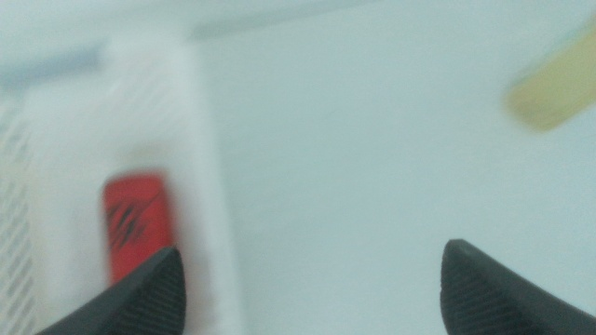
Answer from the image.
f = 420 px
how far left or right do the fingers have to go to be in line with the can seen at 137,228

Seen from the wrist camera, the can seen at 137,228 is offset from the fingertips by 12 centimeters left.

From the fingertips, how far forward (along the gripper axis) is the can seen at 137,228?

The fingertips would draw level with the can seen at 137,228 after a forward move of 18 centimeters.

